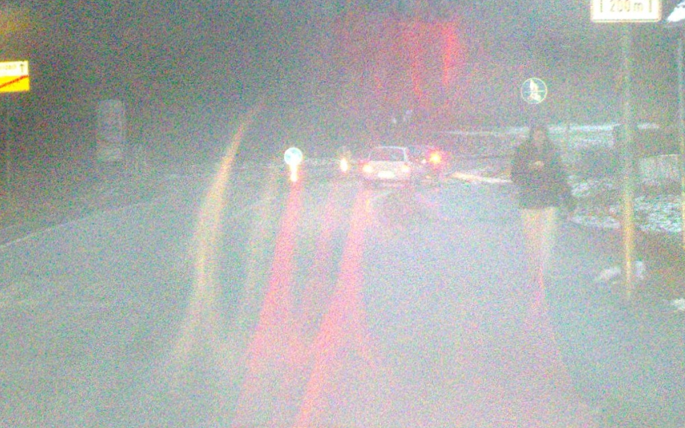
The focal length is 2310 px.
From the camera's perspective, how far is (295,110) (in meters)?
79.1

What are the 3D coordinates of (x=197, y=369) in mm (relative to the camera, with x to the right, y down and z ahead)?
(-1001, 1068, 15969)

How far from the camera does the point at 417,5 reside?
2029cm

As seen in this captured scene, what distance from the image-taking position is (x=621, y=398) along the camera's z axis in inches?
513

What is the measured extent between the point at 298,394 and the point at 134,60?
3074 cm

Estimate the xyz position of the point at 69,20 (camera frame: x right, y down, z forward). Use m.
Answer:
(-5.32, -3.74, 44.70)

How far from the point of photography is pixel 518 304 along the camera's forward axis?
20.5 metres

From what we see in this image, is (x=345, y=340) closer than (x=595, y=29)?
Yes

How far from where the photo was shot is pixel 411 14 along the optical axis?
20146 mm

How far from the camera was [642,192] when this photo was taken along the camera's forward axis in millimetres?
49053

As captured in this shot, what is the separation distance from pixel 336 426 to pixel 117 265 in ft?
106

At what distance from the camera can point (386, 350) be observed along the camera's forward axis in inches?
679

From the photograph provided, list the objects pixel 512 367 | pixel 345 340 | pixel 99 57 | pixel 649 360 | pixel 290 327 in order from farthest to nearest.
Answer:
pixel 99 57
pixel 290 327
pixel 345 340
pixel 512 367
pixel 649 360

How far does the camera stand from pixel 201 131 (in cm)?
4499

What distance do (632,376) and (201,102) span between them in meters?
31.4

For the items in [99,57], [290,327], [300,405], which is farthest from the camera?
[99,57]

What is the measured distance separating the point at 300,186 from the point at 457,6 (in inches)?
2317

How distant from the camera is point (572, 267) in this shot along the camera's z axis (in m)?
23.0

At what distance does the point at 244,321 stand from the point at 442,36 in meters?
3.03

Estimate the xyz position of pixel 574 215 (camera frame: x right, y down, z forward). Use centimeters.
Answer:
(232, 1, 2310)

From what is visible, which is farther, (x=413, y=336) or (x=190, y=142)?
(x=190, y=142)

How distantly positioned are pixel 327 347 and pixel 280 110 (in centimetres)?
6131

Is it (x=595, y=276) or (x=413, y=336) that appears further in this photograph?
(x=595, y=276)
